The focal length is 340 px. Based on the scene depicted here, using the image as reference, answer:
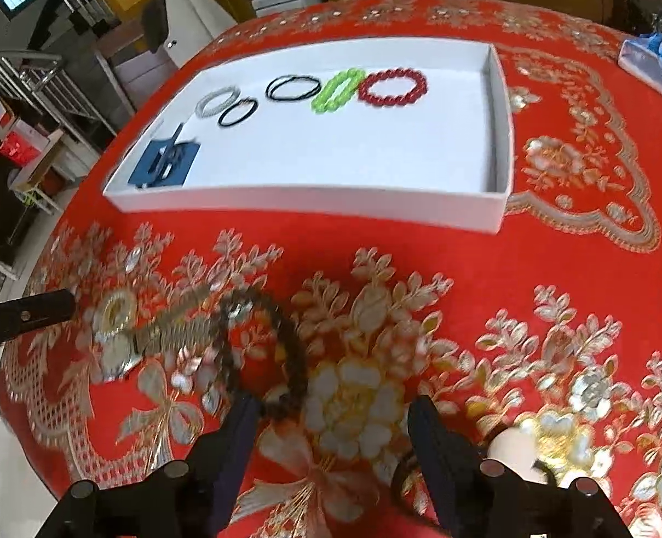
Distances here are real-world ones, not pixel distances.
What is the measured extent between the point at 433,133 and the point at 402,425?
7.87 inches

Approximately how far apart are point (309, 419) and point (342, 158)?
177 mm

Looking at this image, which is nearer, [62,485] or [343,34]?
[62,485]

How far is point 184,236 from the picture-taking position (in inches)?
9.71

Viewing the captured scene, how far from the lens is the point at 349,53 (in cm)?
30.0

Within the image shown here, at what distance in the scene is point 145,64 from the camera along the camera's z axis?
2.665 feet

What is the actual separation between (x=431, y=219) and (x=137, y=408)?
22.1cm

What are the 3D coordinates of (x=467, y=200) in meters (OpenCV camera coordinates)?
(0.070, -0.037, 0.162)

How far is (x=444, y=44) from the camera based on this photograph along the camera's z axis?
10.14 inches

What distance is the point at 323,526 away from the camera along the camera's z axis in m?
0.125

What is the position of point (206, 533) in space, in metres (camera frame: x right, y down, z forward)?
(-0.029, 0.059, 0.055)

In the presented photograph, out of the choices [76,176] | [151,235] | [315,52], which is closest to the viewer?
[151,235]

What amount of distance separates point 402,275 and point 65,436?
0.287 metres

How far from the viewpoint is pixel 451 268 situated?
17.7 cm

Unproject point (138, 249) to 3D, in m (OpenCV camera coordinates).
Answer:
(-0.166, -0.022, 0.259)

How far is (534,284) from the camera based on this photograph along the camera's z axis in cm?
15.9

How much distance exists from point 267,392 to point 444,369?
3.61 inches

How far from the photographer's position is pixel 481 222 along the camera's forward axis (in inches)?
6.89

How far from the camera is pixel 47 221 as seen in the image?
215.6cm

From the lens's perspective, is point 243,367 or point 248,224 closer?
point 243,367

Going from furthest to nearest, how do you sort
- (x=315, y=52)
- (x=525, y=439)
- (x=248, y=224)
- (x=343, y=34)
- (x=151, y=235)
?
(x=343, y=34)
(x=315, y=52)
(x=151, y=235)
(x=248, y=224)
(x=525, y=439)

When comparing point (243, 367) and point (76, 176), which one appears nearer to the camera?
point (243, 367)

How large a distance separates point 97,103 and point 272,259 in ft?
7.881
